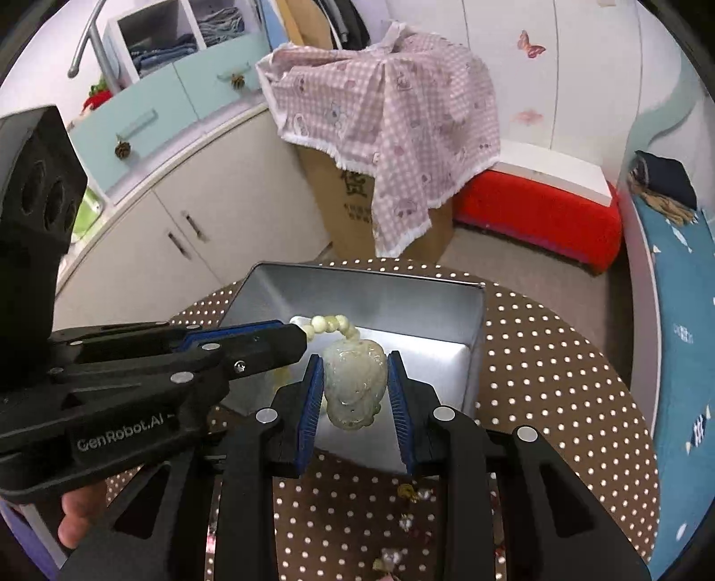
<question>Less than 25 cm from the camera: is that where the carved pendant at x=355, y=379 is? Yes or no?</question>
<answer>Yes.</answer>
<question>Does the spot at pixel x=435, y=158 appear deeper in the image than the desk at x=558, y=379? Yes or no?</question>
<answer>Yes.</answer>
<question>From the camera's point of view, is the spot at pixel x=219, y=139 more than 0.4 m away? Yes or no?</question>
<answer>Yes.</answer>
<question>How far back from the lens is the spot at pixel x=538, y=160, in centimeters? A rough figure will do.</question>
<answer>Approx. 85 cm.</answer>
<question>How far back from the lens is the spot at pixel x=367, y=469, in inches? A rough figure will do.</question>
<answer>Approx. 6 in.</answer>
